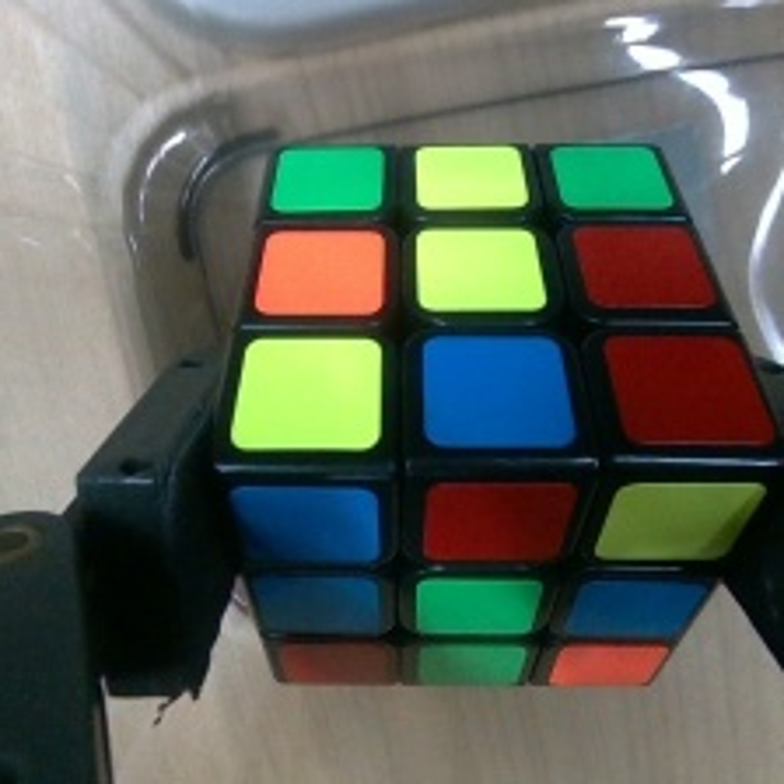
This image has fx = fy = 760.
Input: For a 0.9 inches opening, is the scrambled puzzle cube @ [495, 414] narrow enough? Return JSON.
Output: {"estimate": false}
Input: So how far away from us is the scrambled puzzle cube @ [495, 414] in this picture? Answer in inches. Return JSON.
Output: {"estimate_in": 3.0}
